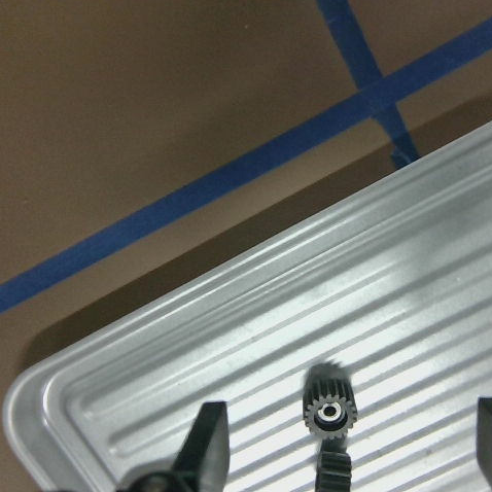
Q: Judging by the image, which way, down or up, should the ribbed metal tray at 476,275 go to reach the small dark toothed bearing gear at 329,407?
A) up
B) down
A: B
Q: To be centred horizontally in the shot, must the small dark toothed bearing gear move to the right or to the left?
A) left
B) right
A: A
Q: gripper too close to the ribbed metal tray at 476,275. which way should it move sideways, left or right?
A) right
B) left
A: B
